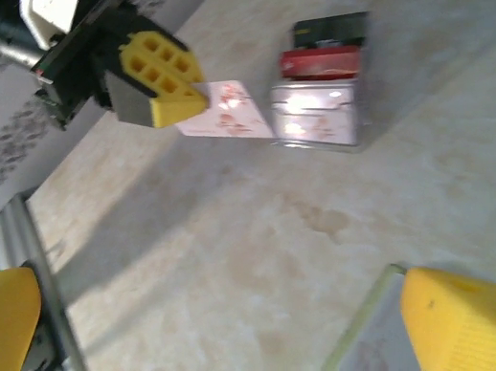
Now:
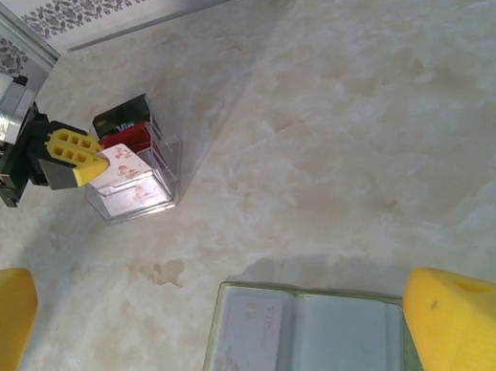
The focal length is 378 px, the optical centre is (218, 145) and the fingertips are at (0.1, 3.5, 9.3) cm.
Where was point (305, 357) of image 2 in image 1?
out of view
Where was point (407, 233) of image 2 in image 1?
out of view
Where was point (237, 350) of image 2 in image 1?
[392, 347]
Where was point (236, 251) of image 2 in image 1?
[421, 238]
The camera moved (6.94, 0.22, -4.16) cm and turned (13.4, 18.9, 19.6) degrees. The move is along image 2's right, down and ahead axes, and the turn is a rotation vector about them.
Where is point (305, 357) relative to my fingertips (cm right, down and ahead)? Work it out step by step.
Match in image 1: out of view, so can't triangulate
Estimated depth: about 26.6 cm
Right of the camera: about 6.2 cm
Down from the camera: about 15.1 cm
Offset = (right, down, depth) - fingertips = (6.2, 15.1, 26.6) - (0.1, 3.5, 9.3) = (6.1, 11.6, 17.3) cm
Between the fingers? no
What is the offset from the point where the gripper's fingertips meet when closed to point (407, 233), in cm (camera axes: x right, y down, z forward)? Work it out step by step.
Match in image 1: out of view, so can't triangulate
Estimated depth: about 28.5 cm
Right of the camera: about 14.4 cm
Down from the camera: about 6.7 cm
Offset = (right, down, depth) - fingertips = (14.4, 6.7, 28.5) - (0.1, 3.5, 9.3) = (14.3, 3.2, 19.2) cm
Between the fingers? no
